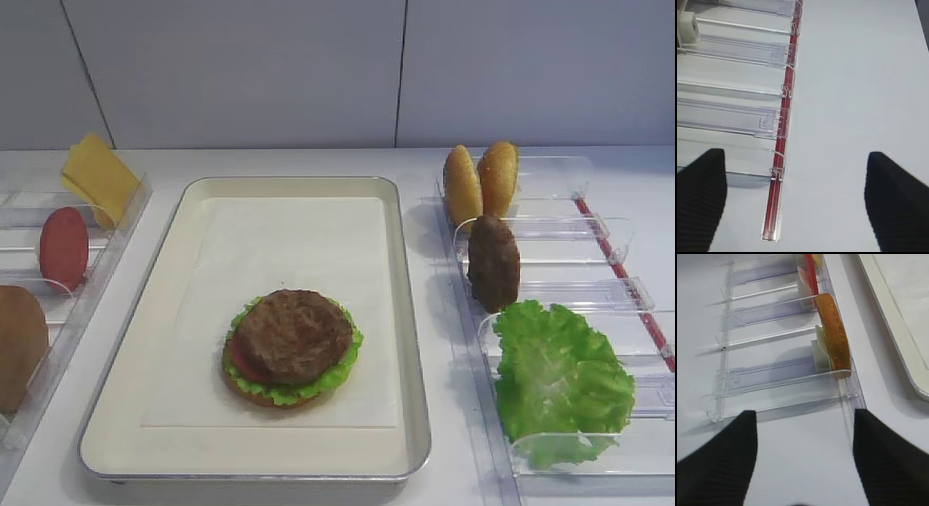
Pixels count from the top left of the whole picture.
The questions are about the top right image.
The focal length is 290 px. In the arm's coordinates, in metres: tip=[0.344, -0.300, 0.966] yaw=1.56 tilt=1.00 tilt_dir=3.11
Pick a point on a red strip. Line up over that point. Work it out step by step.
Red strip: pixel (771, 210)
Where the gripper would land: (788, 245)
Offset right in the picture ≈ -0.017 m
Offset up in the picture ≈ 0.029 m
Picture right, in the arm's axes = (cos(yaw), sin(yaw)) = (cos(1.56), sin(1.56)) = (0.011, 1.000)
Picture up, in the arm's axes = (-sin(yaw), cos(yaw)) = (-1.000, 0.011)
Move = offset right × picture right + offset up × picture up = -0.017 × (0.011, 1.000) + 0.029 × (-1.000, 0.011) = (-0.029, -0.017) m
Target = tip + move = (0.344, -0.300) + (-0.029, -0.017) = (0.315, -0.317) m
Length of the move = √((-0.029)² + (-0.017)²) = 0.034 m
Lined up already (within 0.02 m)? 0.034 ≥ 0.02, so no
